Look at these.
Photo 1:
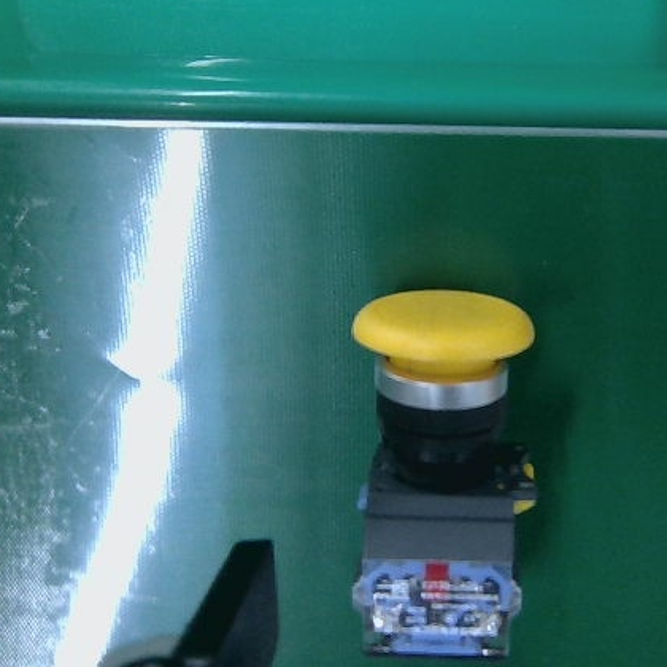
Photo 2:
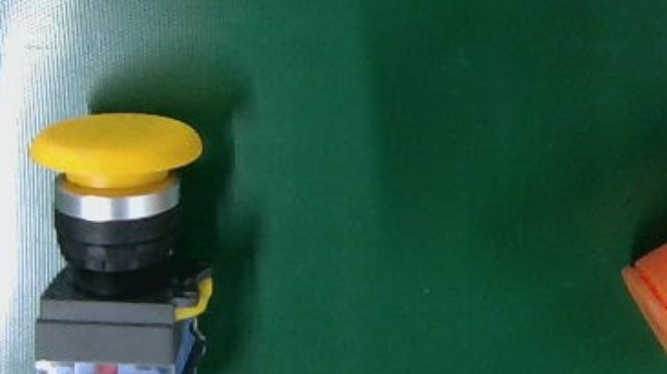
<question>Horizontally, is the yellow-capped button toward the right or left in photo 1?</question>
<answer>right</answer>
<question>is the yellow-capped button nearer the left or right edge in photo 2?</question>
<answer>left</answer>
